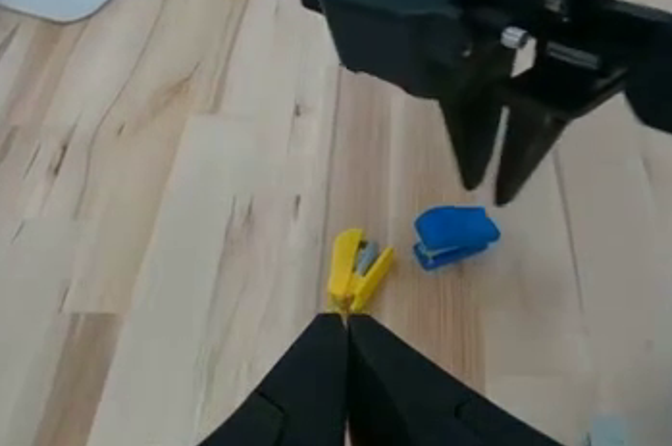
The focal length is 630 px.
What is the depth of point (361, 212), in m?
0.338
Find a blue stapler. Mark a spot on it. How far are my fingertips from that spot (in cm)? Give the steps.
Where the fingertips would meet: at (347, 339), depth: about 11.0 cm
Blue stapler: at (459, 233), depth: about 29.4 cm
Ahead = object depth - fingertip depth = 29.4 - 11.0 = 18.4 cm
Right of the fingertips: about 7.0 cm
Down from the fingertips: about -1.8 cm
Distance = sqrt(ahead^2 + right^2 + down^2) = sqrt(18.4^2 + 7.0^2 + (-1.8)^2) = 19.8 cm
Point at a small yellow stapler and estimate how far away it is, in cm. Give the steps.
Pixel: (359, 262)
Edges: (332, 262), (377, 285)
Size in pixels = sqrt((377 - 332)^2 + (285 - 262)^2) = 51 px
Real size: about 2.4 cm
Depth = focal length * real size / size in pixels = 630 * 2.4 / 51 = 29.6 cm
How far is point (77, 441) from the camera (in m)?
0.284
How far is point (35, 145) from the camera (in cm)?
42.0
